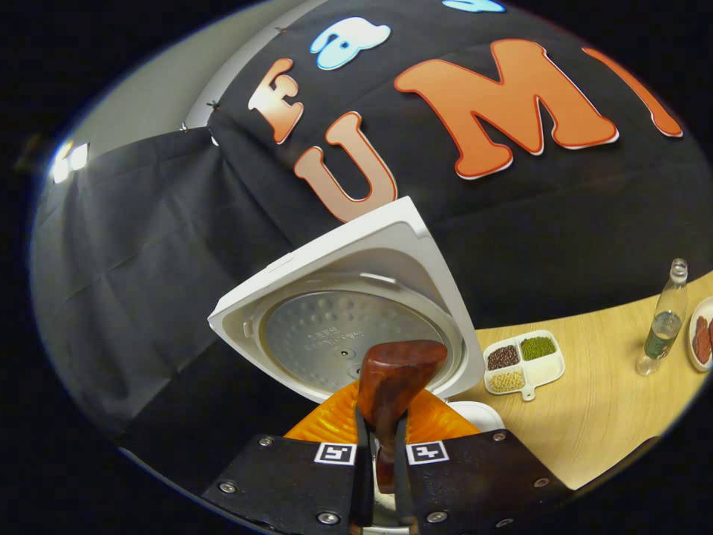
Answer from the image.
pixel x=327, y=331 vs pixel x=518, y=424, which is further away pixel x=518, y=424
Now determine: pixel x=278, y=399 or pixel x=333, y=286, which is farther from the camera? pixel x=278, y=399
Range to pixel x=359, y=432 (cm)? approx. 7.8 cm
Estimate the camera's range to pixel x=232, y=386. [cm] approx. 70.2 cm
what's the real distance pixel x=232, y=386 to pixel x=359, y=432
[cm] approx. 88.9 cm
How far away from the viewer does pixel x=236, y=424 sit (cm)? approx. 62.8 cm
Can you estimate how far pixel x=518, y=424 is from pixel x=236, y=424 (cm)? approx. 90.7 cm
